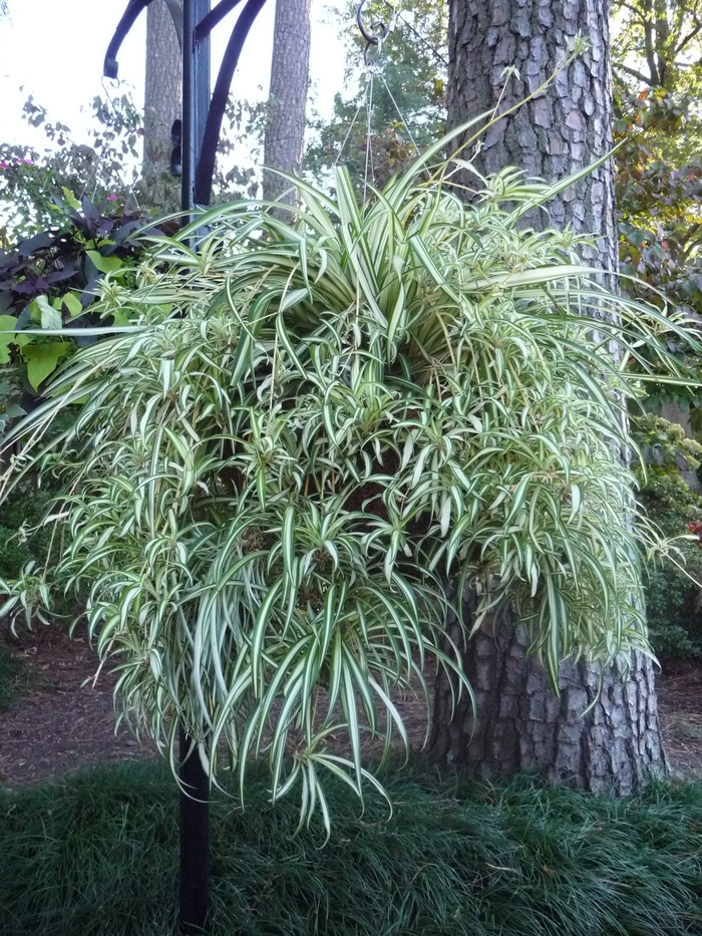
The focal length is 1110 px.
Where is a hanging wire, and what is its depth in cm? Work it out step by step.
Pixel: (369, 132)
Edge pixels: (364, 201), (370, 69)
Apparent size = sqrt((370 - 364)^2 + (201 - 69)^2) = 132 px
Physical size: about 18.9 cm
Distance = focal length * physical size / apparent size = 1110 * 18.9 / 132 = 158.9 cm
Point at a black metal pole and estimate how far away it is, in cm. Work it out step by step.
Pixel: (194, 842)
Edge pixels: (182, 727), (196, 932)
Apparent size = sqrt((196 - 182)^2 + (932 - 727)^2) = 205 px
Physical size: about 33.1 cm
Distance = focal length * physical size / apparent size = 1110 * 33.1 / 205 = 179.2 cm
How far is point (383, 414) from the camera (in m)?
1.368
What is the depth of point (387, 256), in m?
1.434
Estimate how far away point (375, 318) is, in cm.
139.3
